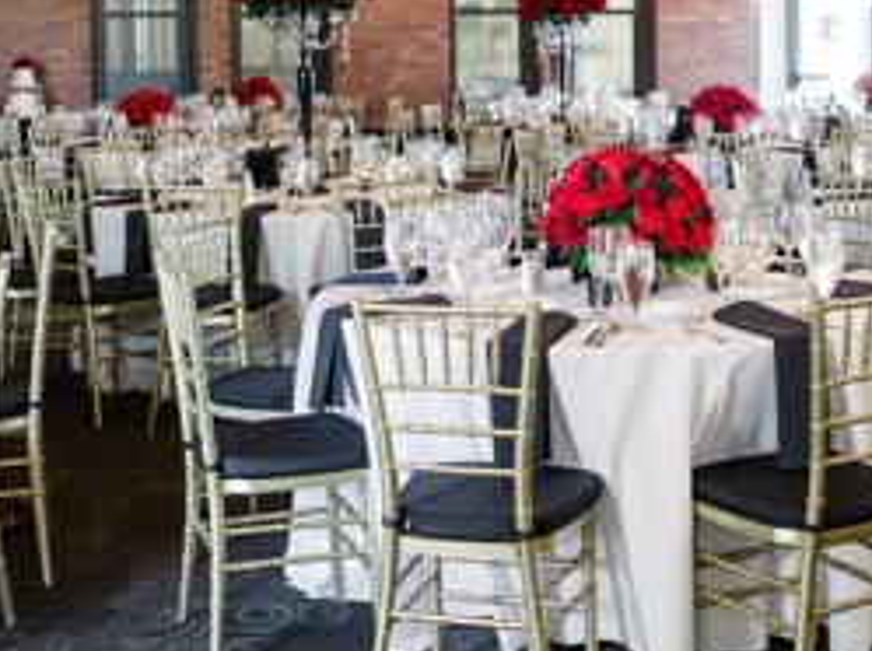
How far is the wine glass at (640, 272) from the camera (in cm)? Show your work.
Endpoints: (640, 240), (634, 319)
Real size ~ 21.3 cm
Apparent size = sqrt((640 - 634)**2 + (319 - 240)**2) = 79 px
Focal length ~ 1530 px
Depth = focal length * real size / apparent size = 1530 * 21.3 / 79 = 412.5 cm
